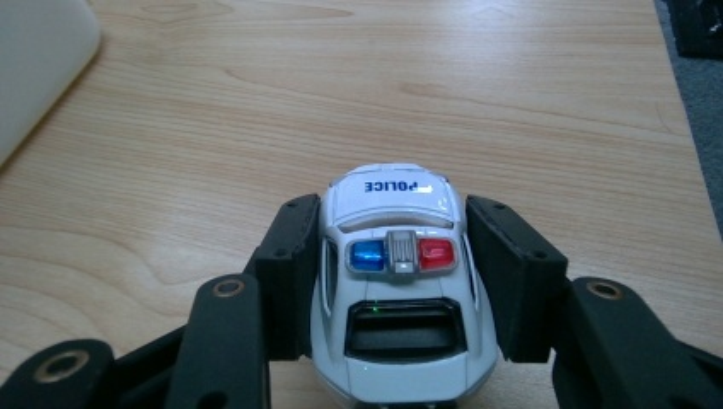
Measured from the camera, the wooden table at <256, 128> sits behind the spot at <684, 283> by 0.05 metres.
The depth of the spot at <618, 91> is 0.16 metres.
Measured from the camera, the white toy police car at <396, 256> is 0.08 metres away.
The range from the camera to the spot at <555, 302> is 0.07 metres.
